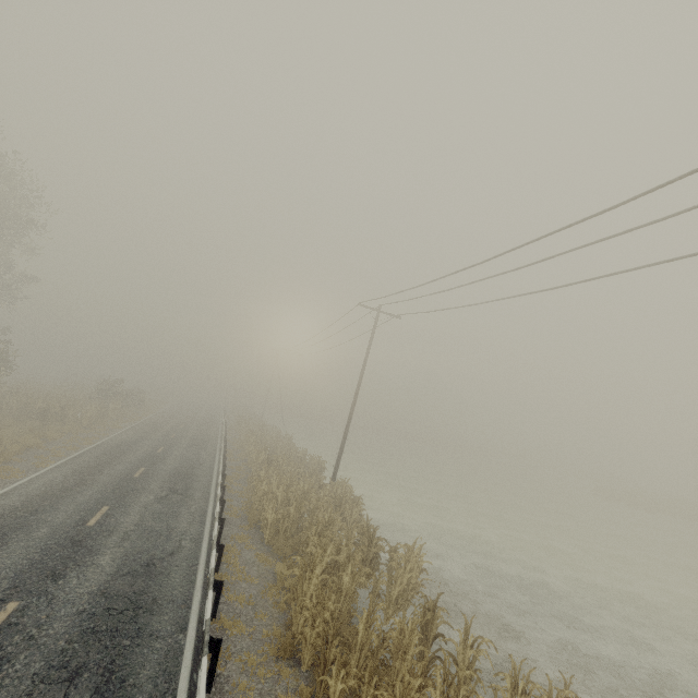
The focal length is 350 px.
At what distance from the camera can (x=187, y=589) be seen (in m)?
9.18

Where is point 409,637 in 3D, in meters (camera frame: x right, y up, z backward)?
(1.31, -6.23, -7.54)

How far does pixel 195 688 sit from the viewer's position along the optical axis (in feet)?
21.3

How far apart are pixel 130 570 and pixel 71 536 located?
2672mm

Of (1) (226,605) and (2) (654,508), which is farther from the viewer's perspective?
(2) (654,508)

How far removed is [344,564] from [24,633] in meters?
7.23

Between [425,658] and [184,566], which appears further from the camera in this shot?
[184,566]

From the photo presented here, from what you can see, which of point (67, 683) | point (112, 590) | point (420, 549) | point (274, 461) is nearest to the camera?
point (67, 683)

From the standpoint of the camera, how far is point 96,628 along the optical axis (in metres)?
7.18

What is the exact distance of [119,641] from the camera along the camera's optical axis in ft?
22.9

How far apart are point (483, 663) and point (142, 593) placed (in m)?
9.05

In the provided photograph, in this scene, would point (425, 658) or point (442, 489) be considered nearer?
point (425, 658)

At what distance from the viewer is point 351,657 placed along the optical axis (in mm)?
7266

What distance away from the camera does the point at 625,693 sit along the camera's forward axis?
30.7 ft

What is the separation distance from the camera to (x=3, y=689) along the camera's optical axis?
5555mm

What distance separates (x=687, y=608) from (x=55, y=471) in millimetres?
29952

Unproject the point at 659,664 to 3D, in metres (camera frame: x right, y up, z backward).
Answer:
(9.83, -10.00, -11.05)

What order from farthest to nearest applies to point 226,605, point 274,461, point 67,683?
point 274,461 > point 226,605 > point 67,683

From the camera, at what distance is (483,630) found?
10.9 metres

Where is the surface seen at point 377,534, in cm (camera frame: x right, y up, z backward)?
(143, -922, -1731)
